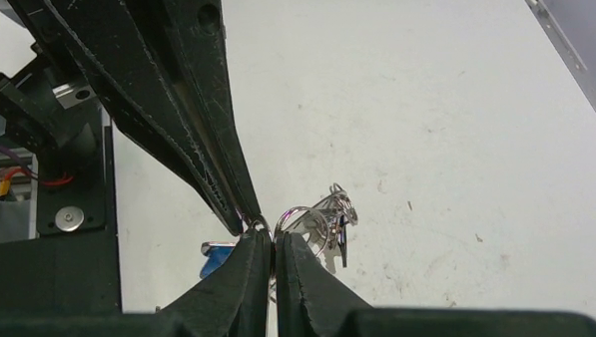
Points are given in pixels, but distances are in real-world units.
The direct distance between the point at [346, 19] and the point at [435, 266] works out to 16.0 in.
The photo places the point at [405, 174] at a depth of 22.2 in.
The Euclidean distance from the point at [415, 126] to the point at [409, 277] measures 8.6 in.
